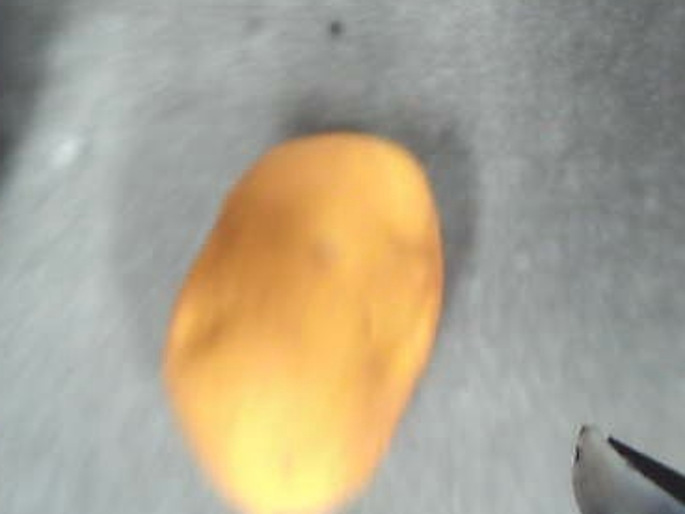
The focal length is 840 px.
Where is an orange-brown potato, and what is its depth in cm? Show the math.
Pixel: (306, 311)
Edges: (224, 495), (388, 142)
Apparent span = √((388 - 224)² + (495 - 142)²) = 389 px
Actual span ≈ 9.3 cm
Distance = focal length × actual span / apparent span = 840 × 9.3 / 389 = 20.1 cm
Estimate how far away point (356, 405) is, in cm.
18.7
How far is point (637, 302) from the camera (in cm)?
22.8
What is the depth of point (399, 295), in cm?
18.8
